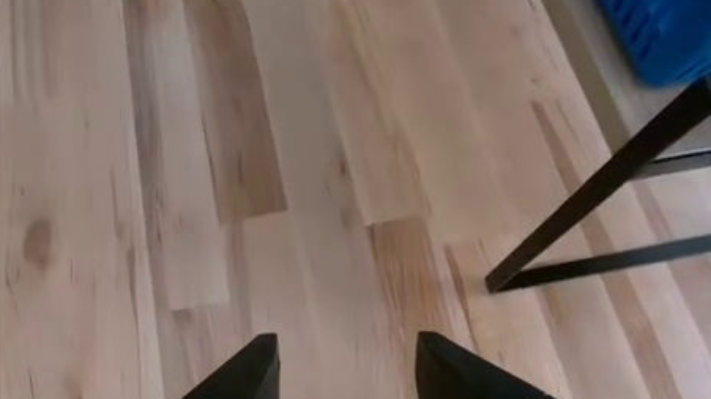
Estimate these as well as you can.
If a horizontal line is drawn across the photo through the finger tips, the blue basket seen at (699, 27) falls above it.
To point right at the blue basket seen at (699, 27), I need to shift 108mm to the right and 70mm up.
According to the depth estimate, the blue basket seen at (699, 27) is 153mm from the camera.
